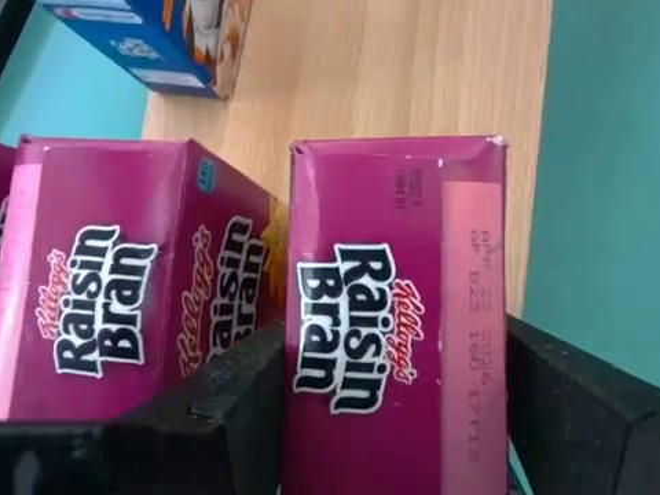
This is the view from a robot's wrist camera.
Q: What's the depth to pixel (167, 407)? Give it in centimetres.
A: 6.2 centimetres.
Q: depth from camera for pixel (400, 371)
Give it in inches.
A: 3.1 inches.
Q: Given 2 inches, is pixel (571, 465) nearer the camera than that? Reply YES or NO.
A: NO.
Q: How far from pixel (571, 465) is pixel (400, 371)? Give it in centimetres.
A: 3.1 centimetres.
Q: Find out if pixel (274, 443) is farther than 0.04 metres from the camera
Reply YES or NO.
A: YES.
